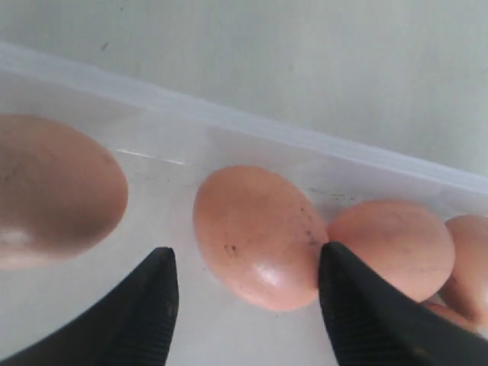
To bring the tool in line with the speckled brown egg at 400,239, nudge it right.
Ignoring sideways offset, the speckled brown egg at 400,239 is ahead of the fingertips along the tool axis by 1.9 centimetres.
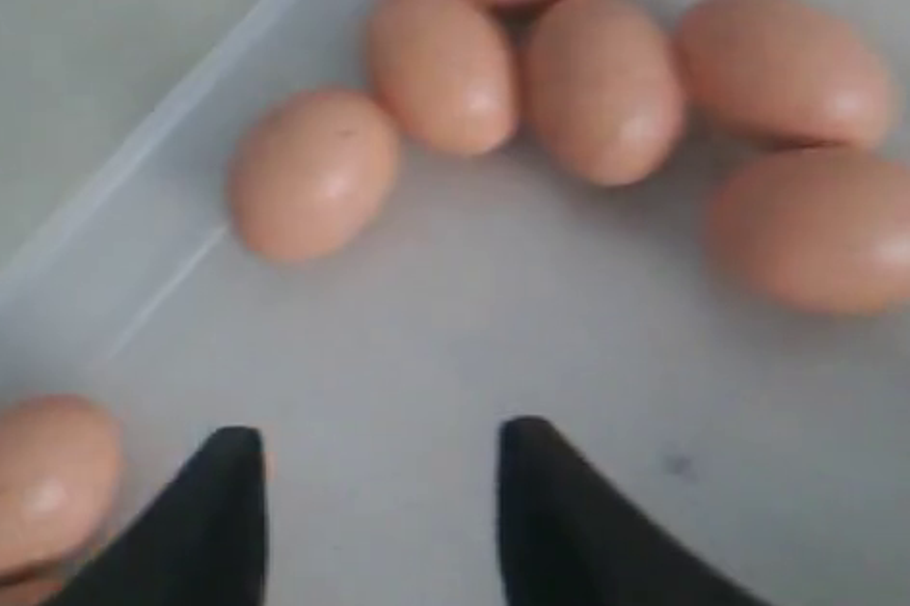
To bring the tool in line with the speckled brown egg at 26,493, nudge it left.
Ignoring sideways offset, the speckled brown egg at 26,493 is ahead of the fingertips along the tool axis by 10.3 centimetres.
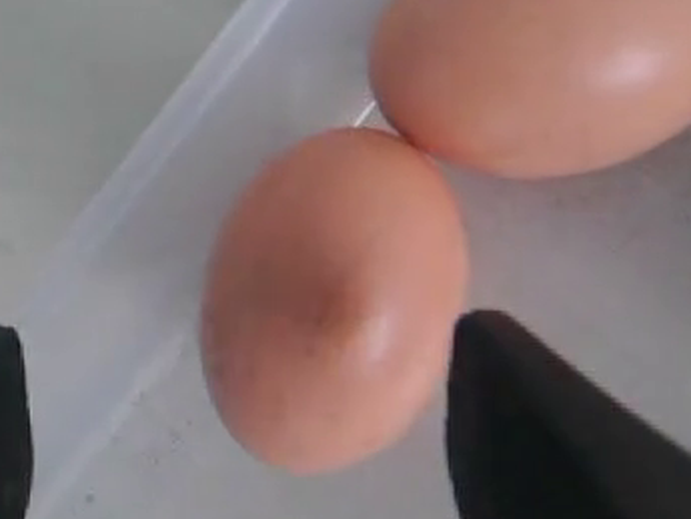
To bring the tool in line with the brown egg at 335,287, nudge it right.
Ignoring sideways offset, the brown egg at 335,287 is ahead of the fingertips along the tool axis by 2.6 centimetres.
